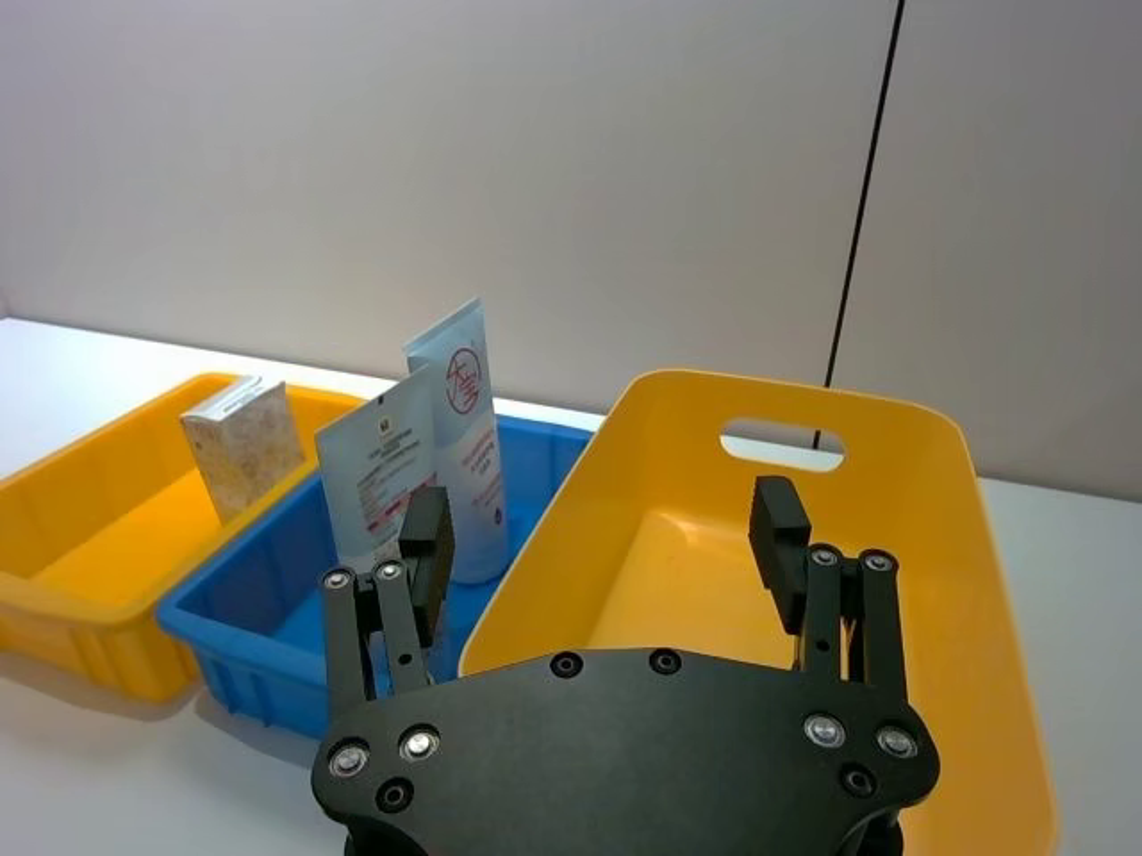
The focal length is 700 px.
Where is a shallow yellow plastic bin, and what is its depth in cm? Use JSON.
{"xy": [90, 616], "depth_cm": 33.9}
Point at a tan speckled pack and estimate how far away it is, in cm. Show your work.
Pixel: (243, 446)
Opposite edges: (197, 465), (294, 426)
Apparent size = sqrt((294 - 197)^2 + (465 - 426)^2) = 105 px
Actual size ≈ 6.6 cm
Depth = focal length * actual size / apparent size = 700 * 6.6 / 105 = 44.0 cm
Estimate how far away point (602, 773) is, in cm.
10.2
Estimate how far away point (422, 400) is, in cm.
33.4
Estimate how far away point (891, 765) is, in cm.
10.4
